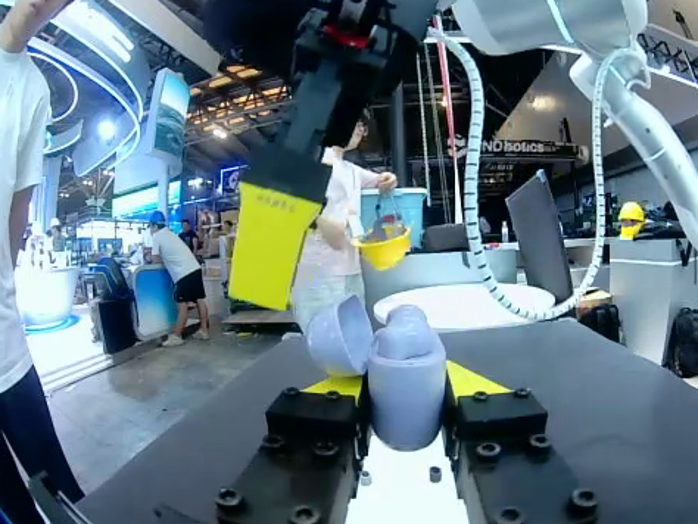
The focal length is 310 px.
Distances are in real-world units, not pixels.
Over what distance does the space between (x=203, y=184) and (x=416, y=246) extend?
5938 millimetres

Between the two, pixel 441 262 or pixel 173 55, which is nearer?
pixel 441 262

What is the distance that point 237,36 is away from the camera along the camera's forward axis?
0.11m

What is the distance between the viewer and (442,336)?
2.071 feet

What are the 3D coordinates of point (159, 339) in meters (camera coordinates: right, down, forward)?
(-2.030, 0.814, 2.766)

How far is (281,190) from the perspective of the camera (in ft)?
0.30

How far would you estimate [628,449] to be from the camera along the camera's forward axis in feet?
0.52

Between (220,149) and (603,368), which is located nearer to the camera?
(603,368)

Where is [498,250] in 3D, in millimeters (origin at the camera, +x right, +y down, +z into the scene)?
(707, -49, 1355)

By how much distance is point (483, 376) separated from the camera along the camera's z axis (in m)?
0.41

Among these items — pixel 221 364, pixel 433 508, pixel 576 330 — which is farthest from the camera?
pixel 221 364

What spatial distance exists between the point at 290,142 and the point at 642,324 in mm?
2282

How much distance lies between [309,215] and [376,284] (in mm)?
1356

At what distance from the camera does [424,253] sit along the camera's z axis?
1398 mm

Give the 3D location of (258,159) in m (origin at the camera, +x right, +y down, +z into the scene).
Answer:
(-0.030, -0.032, 0.092)

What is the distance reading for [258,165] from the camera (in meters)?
0.09

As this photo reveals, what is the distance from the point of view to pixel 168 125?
2822 millimetres

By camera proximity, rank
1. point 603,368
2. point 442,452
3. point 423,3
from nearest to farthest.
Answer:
1. point 423,3
2. point 442,452
3. point 603,368

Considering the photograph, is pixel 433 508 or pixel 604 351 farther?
pixel 604 351

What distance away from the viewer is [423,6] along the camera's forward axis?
9.3 cm

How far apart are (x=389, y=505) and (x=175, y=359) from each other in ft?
9.37

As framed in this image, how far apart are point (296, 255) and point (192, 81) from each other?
4.57m

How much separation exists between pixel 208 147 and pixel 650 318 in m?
7.69
